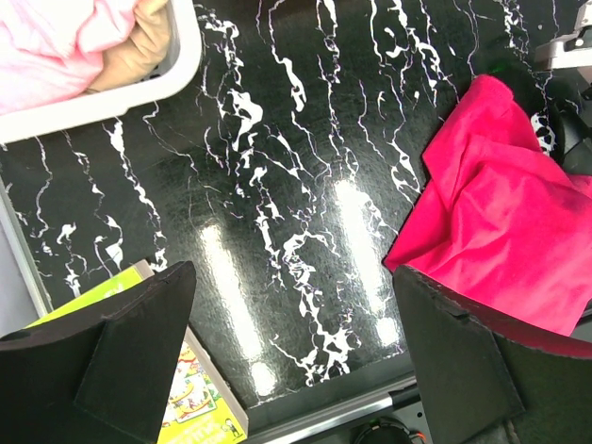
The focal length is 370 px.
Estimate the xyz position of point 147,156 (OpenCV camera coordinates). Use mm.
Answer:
(-142, -62, 352)

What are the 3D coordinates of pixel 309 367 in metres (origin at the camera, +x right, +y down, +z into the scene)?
(0.014, 0.153, 0.383)

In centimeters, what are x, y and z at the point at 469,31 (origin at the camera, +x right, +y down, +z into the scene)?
(18.1, -19.8, 37.9)

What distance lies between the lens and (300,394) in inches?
15.14

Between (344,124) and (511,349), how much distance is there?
32.5 centimetres

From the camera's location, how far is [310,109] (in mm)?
366

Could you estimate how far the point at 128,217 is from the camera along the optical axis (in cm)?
35.4

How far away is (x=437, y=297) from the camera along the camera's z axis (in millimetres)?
106

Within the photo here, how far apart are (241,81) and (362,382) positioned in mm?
337

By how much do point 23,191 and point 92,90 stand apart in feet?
0.40

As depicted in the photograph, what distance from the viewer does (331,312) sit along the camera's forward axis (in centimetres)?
38.2

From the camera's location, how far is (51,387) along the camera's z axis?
62 mm

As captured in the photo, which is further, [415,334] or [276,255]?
[276,255]

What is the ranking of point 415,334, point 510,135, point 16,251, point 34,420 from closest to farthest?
point 34,420 < point 415,334 < point 16,251 < point 510,135

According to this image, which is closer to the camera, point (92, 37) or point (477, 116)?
point (92, 37)

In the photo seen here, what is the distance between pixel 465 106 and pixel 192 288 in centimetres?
33.5

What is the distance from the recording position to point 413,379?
40.2 cm

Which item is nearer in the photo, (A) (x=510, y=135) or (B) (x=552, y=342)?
(B) (x=552, y=342)

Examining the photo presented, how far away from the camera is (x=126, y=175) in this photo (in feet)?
1.15

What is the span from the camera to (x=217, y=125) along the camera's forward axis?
358mm

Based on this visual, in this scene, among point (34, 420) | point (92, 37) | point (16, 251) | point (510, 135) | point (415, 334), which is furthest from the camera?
point (510, 135)

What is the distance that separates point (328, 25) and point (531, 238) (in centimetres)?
29.4

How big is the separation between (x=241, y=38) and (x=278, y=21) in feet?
0.13
